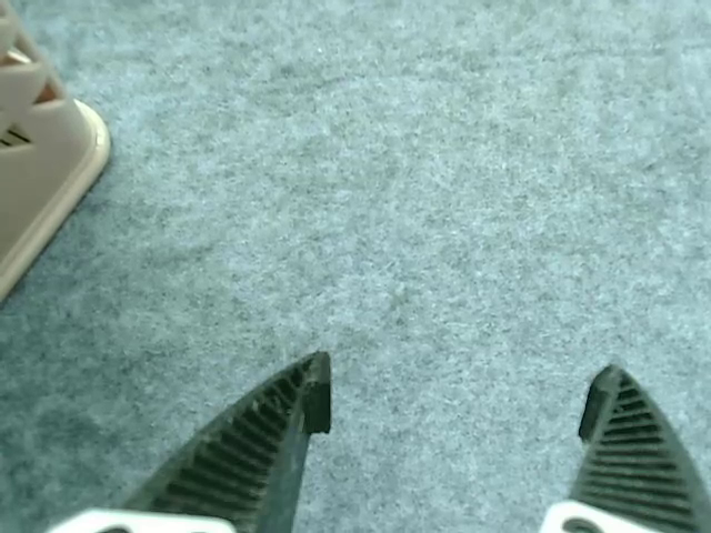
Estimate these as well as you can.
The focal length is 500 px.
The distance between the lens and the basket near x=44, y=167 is 153 millimetres.
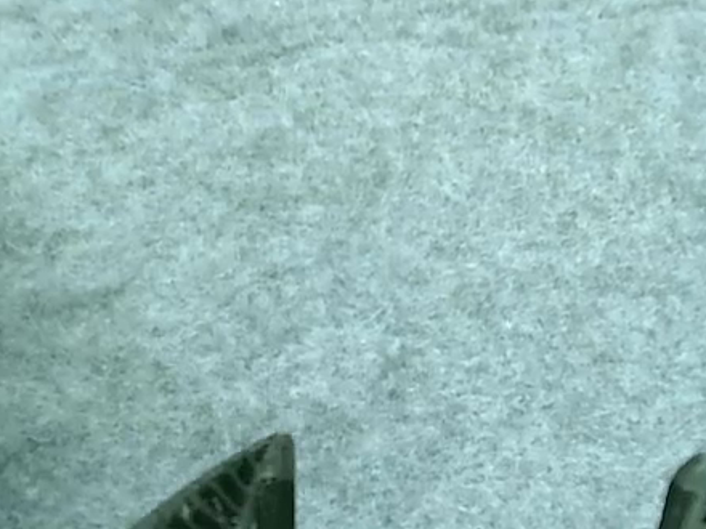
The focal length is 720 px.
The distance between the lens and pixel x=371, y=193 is 185 millimetres.
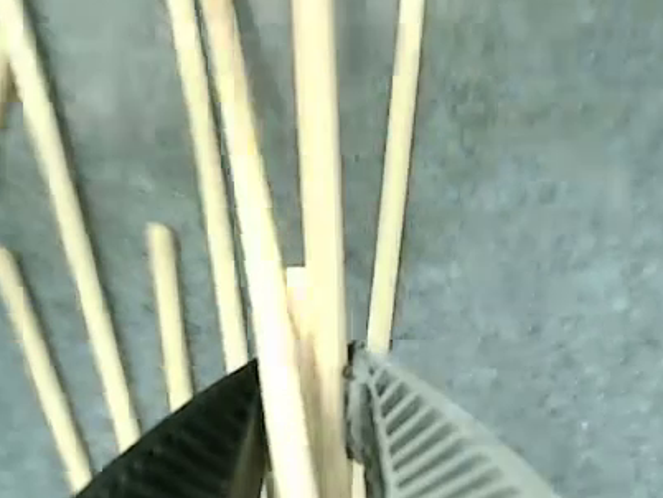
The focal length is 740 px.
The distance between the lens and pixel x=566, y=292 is 168 millimetres.
